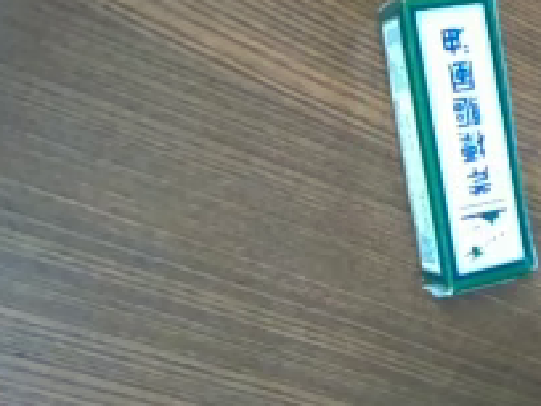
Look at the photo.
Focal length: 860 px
Along the camera's viewing axis, the surface at (510, 104) is 0.296 m out.
The range from the camera to the surface at (425, 41) is 0.261 m.
distance from the surface at (396, 402) to the surface at (340, 17) is roughly 0.131 m
The distance from the camera to the surface at (314, 378) comes out to 0.291 m.
Measured point to point, the surface at (216, 46) and the surface at (491, 91) are 0.089 m apart.
The surface at (340, 17) appears at a camera distance of 0.285 m.
The range from the camera to the surface at (396, 402) is 0.295 m.
